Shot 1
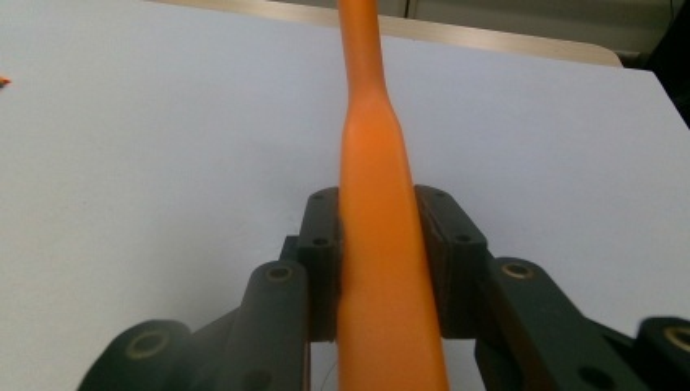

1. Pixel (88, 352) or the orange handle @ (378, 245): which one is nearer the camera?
The orange handle @ (378, 245).
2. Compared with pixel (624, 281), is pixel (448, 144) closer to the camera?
No.
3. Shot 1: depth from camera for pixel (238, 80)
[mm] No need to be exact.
Approximately 271 mm.
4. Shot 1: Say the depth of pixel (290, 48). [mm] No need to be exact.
Approximately 310 mm.
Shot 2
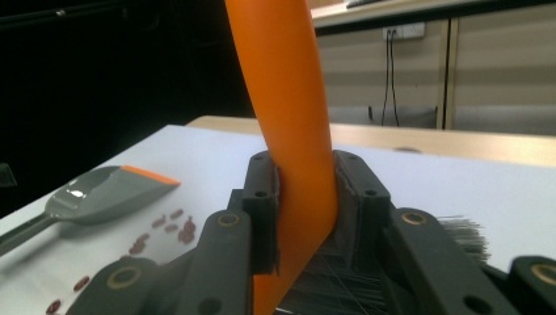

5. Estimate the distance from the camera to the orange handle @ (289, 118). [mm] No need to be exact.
Approximately 85 mm.
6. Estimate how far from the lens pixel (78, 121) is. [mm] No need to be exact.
Approximately 1245 mm.
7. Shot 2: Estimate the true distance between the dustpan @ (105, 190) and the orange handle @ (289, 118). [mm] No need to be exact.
Approximately 492 mm.
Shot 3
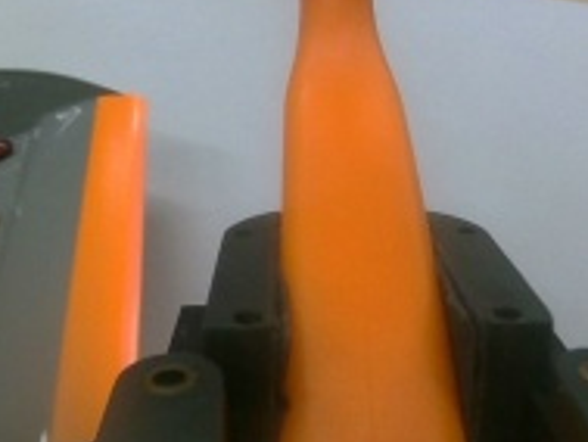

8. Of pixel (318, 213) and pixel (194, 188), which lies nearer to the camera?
Pixel (318, 213).
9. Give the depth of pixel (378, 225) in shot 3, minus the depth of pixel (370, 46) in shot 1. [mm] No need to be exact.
-61 mm.
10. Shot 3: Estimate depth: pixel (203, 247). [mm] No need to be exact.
Approximately 240 mm.
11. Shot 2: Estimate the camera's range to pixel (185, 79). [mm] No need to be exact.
Approximately 1641 mm.
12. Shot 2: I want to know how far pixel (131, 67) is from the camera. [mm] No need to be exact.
Approximately 1433 mm.
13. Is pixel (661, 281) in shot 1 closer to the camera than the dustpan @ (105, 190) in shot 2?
Yes.
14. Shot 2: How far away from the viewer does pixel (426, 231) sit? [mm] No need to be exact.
Approximately 65 mm.
